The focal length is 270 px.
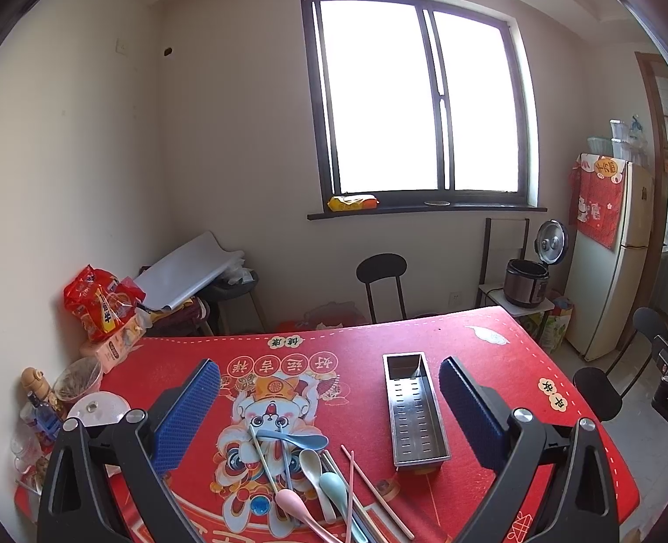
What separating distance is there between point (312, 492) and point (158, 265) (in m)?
1.109

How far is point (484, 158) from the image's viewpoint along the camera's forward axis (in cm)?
143.1

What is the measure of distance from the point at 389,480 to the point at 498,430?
1.361ft

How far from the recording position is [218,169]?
1.260m

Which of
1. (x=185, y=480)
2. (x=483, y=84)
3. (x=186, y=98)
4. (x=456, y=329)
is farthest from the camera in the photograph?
(x=483, y=84)

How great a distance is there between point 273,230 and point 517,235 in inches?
59.87

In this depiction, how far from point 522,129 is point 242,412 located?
7.003 feet

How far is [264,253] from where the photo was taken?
1.432 m

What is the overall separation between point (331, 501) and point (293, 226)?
125.3 cm

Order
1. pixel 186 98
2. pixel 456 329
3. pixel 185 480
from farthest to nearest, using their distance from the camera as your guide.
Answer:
pixel 186 98
pixel 456 329
pixel 185 480

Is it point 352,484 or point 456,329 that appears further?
point 456,329

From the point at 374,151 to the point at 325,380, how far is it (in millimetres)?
1244

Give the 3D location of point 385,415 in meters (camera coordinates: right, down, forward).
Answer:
(0.107, 0.289, 0.482)

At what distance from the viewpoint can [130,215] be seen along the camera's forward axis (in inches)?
37.36

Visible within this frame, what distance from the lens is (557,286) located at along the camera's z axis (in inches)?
62.32

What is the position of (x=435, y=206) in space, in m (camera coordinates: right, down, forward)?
(0.553, -0.356, 1.368)

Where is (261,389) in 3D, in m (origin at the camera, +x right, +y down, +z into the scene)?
(-0.170, 0.276, 0.573)

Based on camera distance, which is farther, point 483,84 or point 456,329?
point 483,84

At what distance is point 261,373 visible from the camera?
0.626 m

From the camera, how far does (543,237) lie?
1300mm

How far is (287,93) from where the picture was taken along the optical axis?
3.764 ft

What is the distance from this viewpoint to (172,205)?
1301 mm

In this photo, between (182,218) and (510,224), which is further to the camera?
(510,224)
